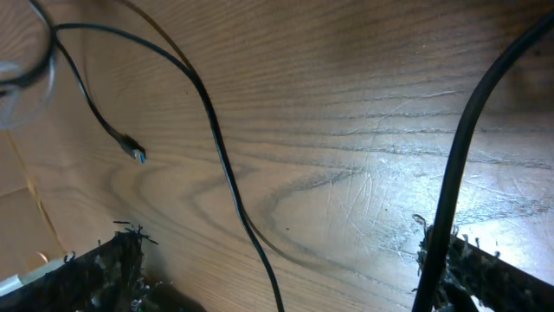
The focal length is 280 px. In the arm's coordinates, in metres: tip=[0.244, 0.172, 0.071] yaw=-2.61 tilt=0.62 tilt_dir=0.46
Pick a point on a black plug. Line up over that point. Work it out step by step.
Black plug: at (132, 147)
Spot straight below the gripper: (362, 170)
Offset right in the picture ≈ -0.259 m
Offset up in the picture ≈ -0.045 m (as if seen from straight overhead; perspective puts the point's pixel above the landing spot)
Picture right, in the arm's axes = (cos(yaw), sin(yaw)) = (cos(-2.61), sin(-2.61)) = (-0.862, -0.507)
Picture up, in the arm's axes = (-sin(yaw), cos(yaw)) = (0.507, -0.862)
Move = offset right × picture right + offset up × picture up = -0.259 × (-0.862, -0.507) + (-0.045) × (0.507, -0.862) = (0.200, 0.170) m
Goal = tip + move = (0.244, 0.172) + (0.200, 0.170) = (0.444, 0.342) m
Distance to move = √(0.200² + 0.170²) = 0.262 m
Lined up before the move (within 0.02 m)? 0.262 ≥ 0.02, so no
